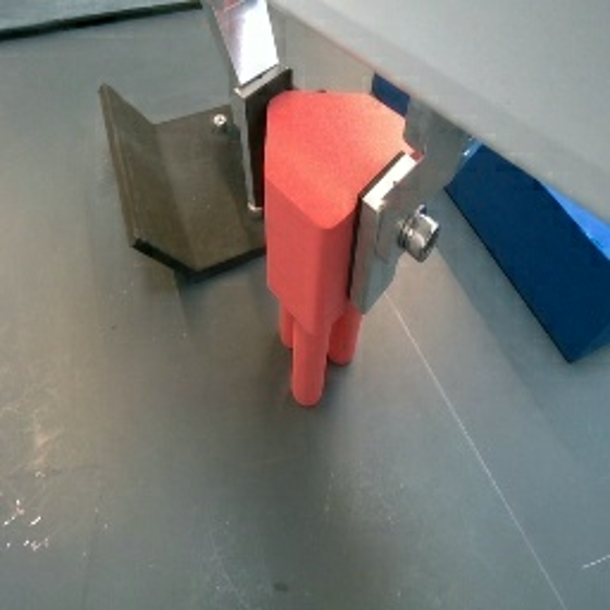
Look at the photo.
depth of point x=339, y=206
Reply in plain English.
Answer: The estimated depth of point x=339, y=206 from the camera is 115 millimetres.
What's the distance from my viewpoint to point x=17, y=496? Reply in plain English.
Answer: In camera coordinates, point x=17, y=496 has a depth of 162 millimetres.
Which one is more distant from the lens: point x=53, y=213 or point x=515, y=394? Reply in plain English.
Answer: Of point x=53, y=213 and point x=515, y=394, the more remote from the camera is point x=53, y=213.
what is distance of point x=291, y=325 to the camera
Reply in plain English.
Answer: The camera sees point x=291, y=325 at a depth of 191 millimetres.
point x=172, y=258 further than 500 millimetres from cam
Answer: No.
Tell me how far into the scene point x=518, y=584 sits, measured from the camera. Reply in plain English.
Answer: The distance between the lens and point x=518, y=584 is 155 millimetres.
